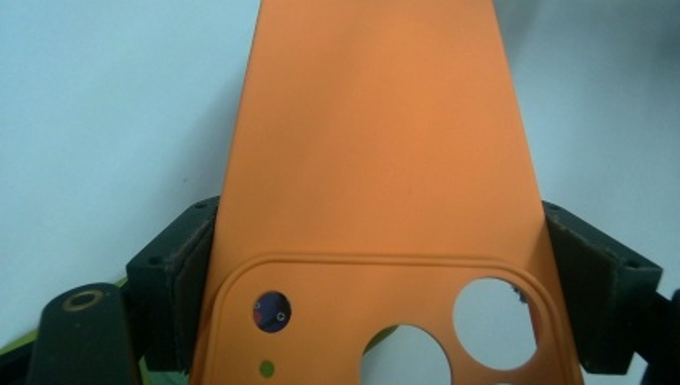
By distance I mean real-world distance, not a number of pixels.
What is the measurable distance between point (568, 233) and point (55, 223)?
7.53 inches

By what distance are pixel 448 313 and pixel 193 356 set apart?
1.85 inches

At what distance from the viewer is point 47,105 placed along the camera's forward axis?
17.4cm

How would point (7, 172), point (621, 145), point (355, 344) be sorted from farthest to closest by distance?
point (621, 145) > point (7, 172) > point (355, 344)

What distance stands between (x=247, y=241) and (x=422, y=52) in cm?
6.7

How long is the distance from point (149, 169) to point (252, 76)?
0.337ft

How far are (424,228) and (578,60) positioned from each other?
0.670 ft

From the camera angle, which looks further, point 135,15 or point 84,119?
point 135,15

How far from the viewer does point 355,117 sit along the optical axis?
0.275 feet

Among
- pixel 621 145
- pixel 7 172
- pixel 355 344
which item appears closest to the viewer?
pixel 355 344

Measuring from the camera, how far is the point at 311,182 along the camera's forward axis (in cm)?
7.6

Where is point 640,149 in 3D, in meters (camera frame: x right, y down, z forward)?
(0.164, -0.023, 0.188)

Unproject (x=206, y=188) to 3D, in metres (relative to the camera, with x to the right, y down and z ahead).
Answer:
(-0.063, -0.002, 0.163)

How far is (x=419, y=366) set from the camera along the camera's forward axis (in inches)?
5.62

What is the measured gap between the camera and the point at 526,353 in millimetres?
148

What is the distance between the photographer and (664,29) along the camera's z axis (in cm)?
22.0

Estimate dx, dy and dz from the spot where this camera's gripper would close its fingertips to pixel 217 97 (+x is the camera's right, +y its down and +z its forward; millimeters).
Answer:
(-74, -57, 68)

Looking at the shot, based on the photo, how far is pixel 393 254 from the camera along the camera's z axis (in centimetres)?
6.8

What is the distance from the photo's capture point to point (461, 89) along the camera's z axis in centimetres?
8.8

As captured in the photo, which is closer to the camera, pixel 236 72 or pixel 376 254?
pixel 376 254

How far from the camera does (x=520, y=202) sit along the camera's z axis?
2.93 inches

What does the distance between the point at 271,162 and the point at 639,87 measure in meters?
0.23

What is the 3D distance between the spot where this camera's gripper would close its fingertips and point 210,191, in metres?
0.09

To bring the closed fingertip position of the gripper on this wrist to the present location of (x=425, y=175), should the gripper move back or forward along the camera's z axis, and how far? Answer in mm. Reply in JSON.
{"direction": "back", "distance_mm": 37}

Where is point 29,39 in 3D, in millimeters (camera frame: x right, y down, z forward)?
(-168, -83, 187)

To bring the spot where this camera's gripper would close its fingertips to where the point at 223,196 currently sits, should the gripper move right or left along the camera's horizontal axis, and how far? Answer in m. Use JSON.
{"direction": "left", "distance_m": 0.035}

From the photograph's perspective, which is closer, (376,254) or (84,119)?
(376,254)
